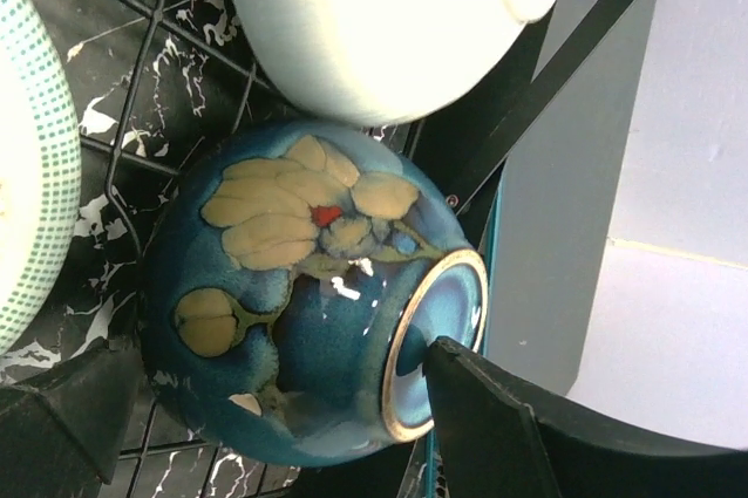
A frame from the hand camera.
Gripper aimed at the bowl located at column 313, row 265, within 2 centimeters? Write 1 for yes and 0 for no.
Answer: 0
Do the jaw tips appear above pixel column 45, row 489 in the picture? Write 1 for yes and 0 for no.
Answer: 1
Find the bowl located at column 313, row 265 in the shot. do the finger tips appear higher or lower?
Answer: lower
